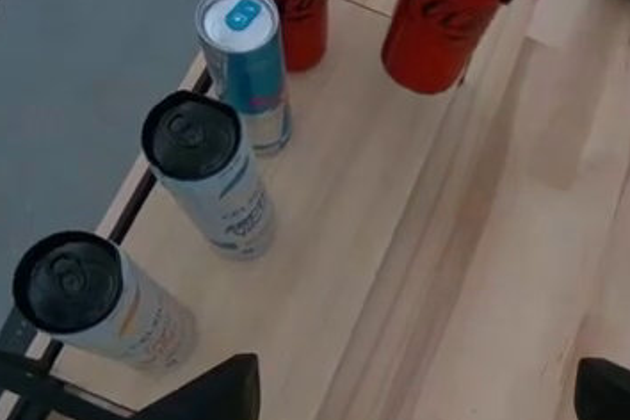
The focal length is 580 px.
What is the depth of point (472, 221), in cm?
53.3
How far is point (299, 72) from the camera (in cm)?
50.6
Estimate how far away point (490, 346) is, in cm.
50.3
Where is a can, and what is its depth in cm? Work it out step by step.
Pixel: (237, 15)
Endpoints: (210, 73), (284, 65)
Apparent span = √((284 - 210)² + (73 - 65)²) = 74 px
Physical span ≈ 5.0 cm
Depth = focal length · physical span / apparent span = 580 · 5.0 / 74 = 39.2 cm
